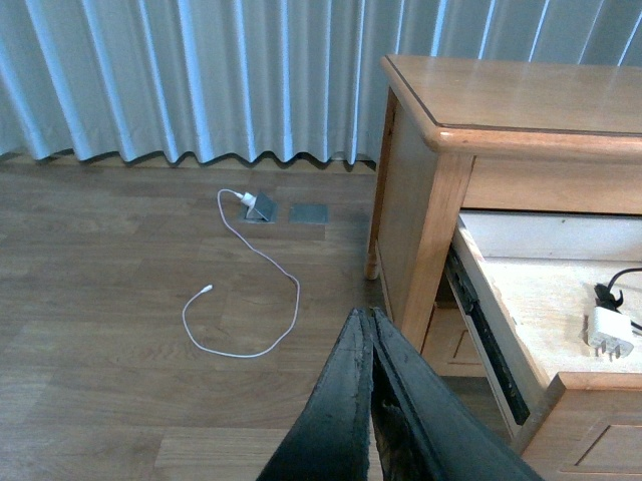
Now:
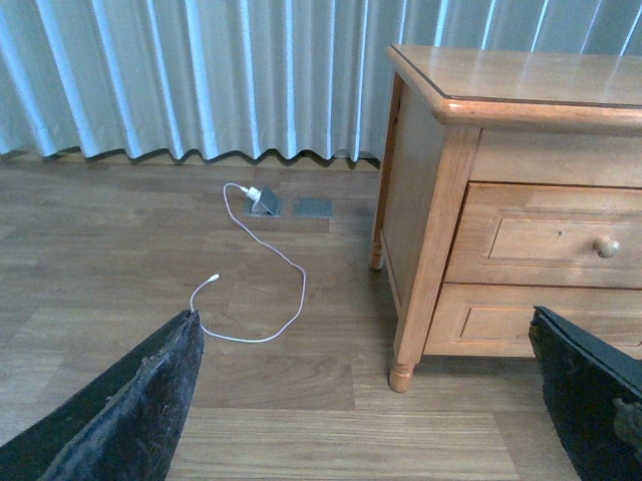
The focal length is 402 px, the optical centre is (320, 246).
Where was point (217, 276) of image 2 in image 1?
[210, 286]
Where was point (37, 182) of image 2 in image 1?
[30, 187]
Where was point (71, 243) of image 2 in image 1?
[63, 251]
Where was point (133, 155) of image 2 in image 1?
[128, 158]
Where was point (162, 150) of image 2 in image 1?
[156, 153]
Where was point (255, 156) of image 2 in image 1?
[251, 159]
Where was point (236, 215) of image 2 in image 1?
[230, 222]
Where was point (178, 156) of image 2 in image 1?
[172, 159]
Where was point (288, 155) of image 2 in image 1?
[284, 158]
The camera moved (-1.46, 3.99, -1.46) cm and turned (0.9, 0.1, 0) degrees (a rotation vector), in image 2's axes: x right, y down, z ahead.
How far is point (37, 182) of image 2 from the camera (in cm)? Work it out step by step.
In image 1: (30, 187)
Lens distortion: small
Corrected for the turn = (30, 187) rotated by (-0.9, -0.1, 0) degrees = (30, 193)
Parallax in y = 193 - 182 = 11 px
Pixels from centre = 193 - 246 = -53 px
Depth = (focal length × move down - pixels from centre × move ahead) / parallax = (402 × 3.99 - (-53) × (-1.46)) / 11 = (1603.98 - 77.38) / 11 = 1526.6 / 11 = 138.8 cm
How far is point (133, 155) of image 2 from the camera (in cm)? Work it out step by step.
In image 1: (128, 158)
Lens distortion: small
Corrected for the turn = (128, 158) rotated by (-0.9, -0.1, 0) degrees = (128, 165)
Parallax in y = 165 - 155 = 10 px
Pixels from centre = 165 - 246 = -81 px
Depth = (focal length × move down - pixels from centre × move ahead) / parallax = (402 × 3.99 - (-81) × (-1.46)) / 10 = (1603.98 - 118.26) / 10 = 1485.72 / 10 = 148.6 cm
